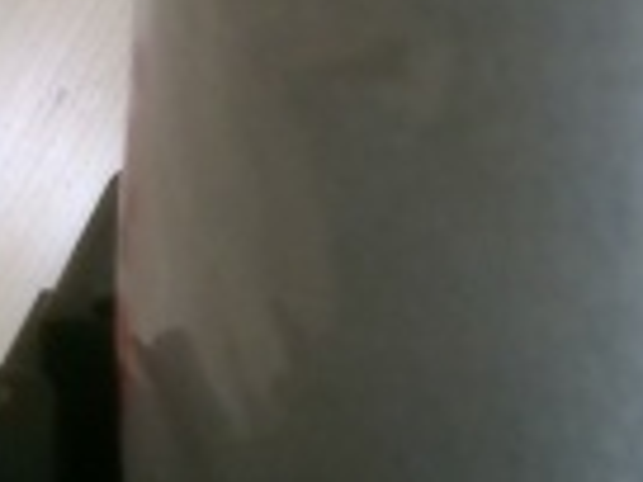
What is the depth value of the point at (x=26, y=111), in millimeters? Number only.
333
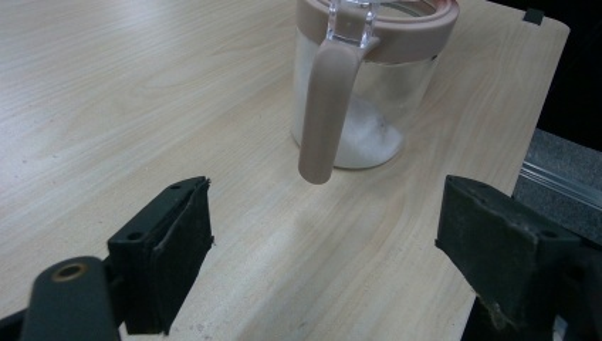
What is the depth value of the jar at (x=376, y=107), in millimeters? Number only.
165
